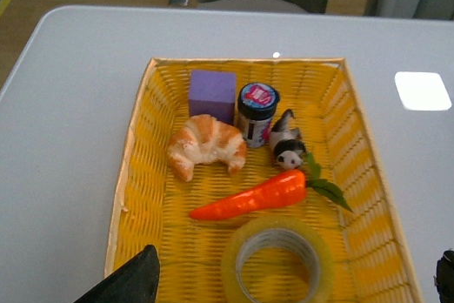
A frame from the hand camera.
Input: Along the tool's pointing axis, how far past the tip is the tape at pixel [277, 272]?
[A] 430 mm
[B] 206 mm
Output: B
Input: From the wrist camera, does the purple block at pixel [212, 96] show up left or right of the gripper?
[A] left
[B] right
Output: A
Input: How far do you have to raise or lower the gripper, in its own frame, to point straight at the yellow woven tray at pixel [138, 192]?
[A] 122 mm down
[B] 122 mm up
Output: A
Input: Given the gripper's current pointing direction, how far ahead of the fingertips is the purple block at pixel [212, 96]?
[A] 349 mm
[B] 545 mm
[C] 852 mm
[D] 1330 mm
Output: A
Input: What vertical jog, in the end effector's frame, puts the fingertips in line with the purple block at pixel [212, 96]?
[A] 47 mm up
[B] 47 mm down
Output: B
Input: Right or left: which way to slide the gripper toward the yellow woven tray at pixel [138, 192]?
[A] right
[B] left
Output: B
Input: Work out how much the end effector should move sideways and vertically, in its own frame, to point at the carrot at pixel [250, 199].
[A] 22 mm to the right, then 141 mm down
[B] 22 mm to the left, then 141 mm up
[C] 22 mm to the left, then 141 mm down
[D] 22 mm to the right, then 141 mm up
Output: C
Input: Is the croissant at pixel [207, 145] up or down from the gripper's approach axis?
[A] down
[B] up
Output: A
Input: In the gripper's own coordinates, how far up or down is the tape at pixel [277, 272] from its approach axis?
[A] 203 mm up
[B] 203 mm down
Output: B
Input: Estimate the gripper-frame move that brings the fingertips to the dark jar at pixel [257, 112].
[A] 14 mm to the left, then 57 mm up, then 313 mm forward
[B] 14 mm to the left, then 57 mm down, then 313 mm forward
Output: B
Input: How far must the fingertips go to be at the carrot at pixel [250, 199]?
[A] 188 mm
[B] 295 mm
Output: B
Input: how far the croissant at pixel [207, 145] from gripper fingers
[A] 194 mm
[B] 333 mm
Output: B
